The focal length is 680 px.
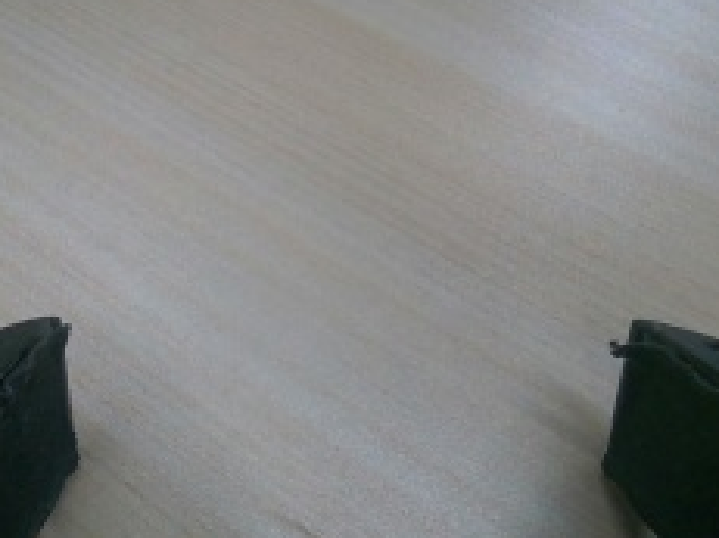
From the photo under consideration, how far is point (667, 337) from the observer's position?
8.2 cm

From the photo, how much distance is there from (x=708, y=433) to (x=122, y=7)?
0.140 m

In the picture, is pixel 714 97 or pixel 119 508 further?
pixel 714 97

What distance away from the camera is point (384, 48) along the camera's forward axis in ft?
0.494

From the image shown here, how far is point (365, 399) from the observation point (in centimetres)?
10.8

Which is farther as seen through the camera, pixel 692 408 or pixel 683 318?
pixel 683 318

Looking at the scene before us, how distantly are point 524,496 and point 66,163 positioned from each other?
0.101 m

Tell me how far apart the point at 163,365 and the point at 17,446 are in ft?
0.129

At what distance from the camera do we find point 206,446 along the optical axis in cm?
10.1

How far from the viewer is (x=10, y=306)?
0.110 m

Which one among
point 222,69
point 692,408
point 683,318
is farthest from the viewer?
point 222,69

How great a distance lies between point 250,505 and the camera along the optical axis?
0.320 ft

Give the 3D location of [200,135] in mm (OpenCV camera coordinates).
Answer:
(-32, -27, 133)

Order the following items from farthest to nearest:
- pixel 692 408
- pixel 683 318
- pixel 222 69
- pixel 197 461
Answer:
1. pixel 222 69
2. pixel 683 318
3. pixel 197 461
4. pixel 692 408

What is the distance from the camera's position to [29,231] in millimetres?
118

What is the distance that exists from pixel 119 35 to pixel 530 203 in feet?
0.308

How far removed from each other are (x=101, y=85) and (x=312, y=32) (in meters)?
0.047

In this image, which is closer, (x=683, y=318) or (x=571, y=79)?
(x=683, y=318)

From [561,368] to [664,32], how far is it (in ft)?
0.293

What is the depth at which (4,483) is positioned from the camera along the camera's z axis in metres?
0.065

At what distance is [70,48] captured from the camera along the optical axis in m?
0.142

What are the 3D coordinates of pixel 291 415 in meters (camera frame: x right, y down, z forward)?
(-0.011, 0.023, 0.106)

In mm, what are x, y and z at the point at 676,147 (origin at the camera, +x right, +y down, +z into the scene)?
(62, -24, 143)
